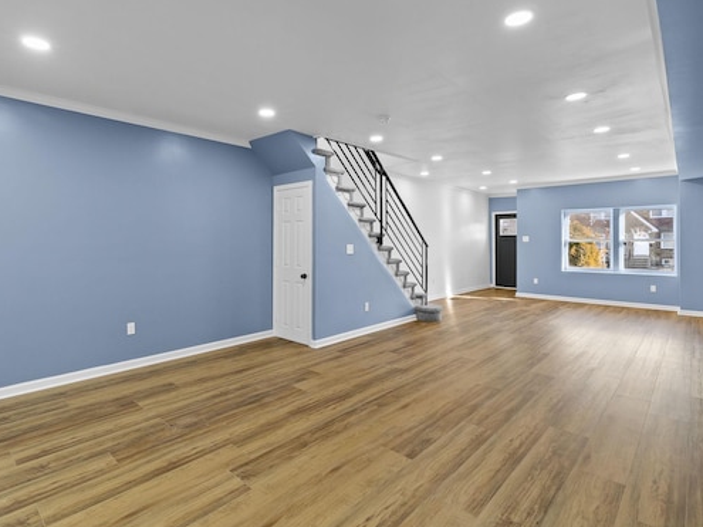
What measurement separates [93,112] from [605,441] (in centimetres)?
519

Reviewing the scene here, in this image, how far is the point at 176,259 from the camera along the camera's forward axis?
14.2 ft

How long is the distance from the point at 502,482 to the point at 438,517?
0.54 meters

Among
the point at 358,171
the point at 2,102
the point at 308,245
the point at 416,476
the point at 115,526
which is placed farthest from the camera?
the point at 358,171

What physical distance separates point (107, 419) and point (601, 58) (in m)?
4.60

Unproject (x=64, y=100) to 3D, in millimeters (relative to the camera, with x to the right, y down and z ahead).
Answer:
(-2767, -1574, 3368)

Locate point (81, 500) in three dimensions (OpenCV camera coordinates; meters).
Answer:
(-1.44, 1.25, 1.94)

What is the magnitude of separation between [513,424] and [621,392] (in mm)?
1411

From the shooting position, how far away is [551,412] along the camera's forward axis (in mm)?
3321

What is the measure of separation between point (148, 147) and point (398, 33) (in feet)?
9.91

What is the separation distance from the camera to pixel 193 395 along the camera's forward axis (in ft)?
11.0

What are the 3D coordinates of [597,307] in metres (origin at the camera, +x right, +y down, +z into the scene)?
(4.87, 0.86, 8.41)

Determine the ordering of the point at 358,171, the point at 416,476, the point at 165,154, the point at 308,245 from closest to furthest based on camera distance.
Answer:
1. the point at 416,476
2. the point at 165,154
3. the point at 308,245
4. the point at 358,171

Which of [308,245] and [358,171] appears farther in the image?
[358,171]

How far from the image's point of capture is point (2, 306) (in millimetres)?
3076

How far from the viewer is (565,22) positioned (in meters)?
2.47

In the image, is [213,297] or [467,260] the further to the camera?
[467,260]

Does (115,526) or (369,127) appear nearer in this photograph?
(115,526)

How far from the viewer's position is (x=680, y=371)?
14.7 ft

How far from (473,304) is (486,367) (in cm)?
427

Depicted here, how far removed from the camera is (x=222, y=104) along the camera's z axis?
3626 mm

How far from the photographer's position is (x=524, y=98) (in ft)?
12.4

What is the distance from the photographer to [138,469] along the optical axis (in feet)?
7.37
